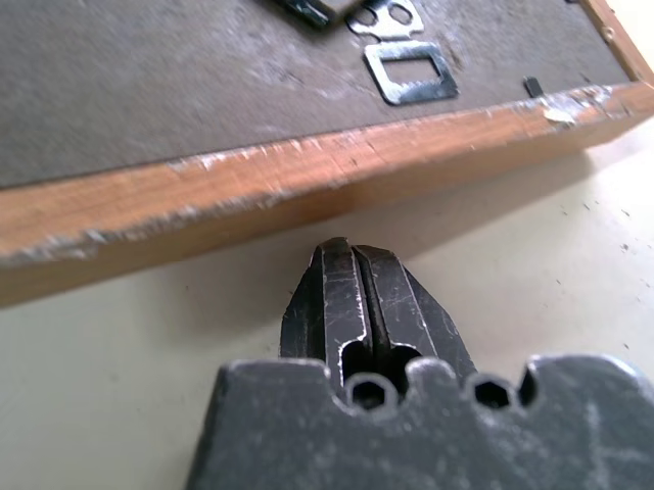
Of the two, pixel (618,121) and pixel (407,133), the farther is pixel (618,121).
Along the camera's viewing axis, pixel (133,33) is 8.4 centimetres out.
Pixel (584,284) lies at roughly 12.1 centimetres from the camera.
The distance from the camera to pixel (438,78) is 10.8 centimetres.
